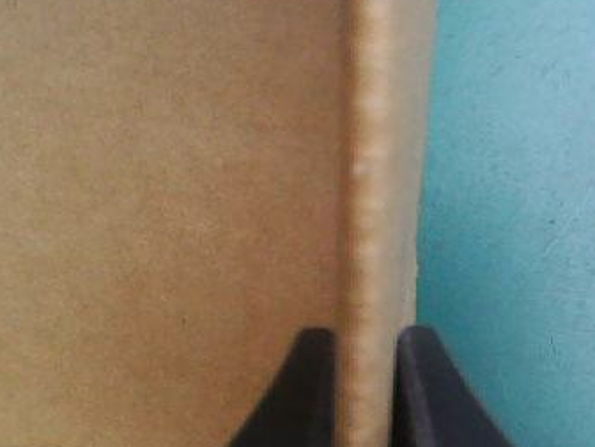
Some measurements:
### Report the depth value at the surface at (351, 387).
9.5 cm.

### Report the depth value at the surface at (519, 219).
39.3 cm.

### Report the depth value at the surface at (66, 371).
20.7 cm.

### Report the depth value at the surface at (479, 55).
41.4 cm.

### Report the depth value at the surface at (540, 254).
38.8 cm.

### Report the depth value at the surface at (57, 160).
19.4 cm.

